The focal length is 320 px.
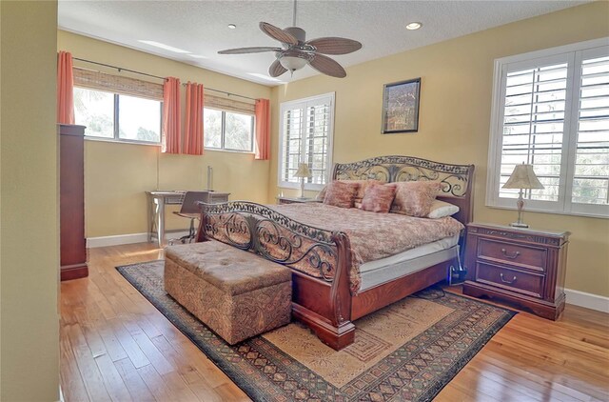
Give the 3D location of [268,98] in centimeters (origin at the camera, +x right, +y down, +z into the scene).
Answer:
(-73, -208, 658)

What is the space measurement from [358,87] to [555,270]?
140 inches

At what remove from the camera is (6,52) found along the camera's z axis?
1151 millimetres

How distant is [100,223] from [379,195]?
13.1ft

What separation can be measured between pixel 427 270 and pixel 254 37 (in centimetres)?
350

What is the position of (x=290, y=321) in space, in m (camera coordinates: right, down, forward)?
(-0.11, 0.93, 2.49)

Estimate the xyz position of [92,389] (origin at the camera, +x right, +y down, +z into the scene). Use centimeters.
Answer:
(-113, 100, 172)

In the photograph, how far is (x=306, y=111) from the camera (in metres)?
5.87

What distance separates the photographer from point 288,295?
95.7 inches

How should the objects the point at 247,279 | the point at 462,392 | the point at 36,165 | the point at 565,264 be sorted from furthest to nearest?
the point at 565,264, the point at 247,279, the point at 462,392, the point at 36,165

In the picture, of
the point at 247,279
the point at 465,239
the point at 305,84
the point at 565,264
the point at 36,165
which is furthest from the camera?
the point at 305,84

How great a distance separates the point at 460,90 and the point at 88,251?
5279 mm

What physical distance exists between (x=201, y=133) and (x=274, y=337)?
406 cm

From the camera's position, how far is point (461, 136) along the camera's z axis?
13.0ft

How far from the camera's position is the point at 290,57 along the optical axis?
273 cm

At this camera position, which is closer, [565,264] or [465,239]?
[565,264]

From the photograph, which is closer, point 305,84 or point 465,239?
point 465,239

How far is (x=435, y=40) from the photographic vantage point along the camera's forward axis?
13.5 feet

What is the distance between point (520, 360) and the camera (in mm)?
2131

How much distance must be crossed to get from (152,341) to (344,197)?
284cm

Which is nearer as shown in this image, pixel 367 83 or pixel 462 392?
pixel 462 392

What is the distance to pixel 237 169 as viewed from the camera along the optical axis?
6.18 meters

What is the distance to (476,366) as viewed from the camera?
2.05 meters
